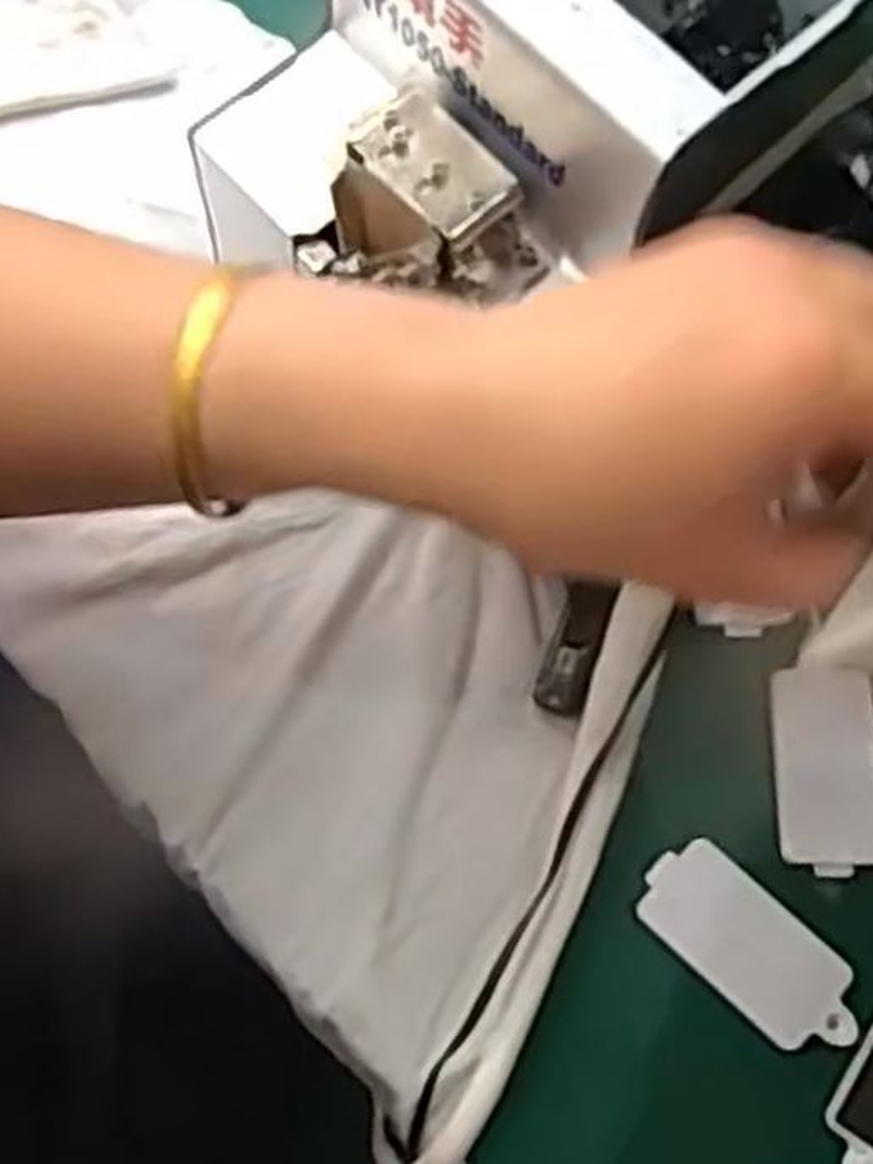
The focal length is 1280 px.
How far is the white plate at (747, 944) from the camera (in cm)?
38.9
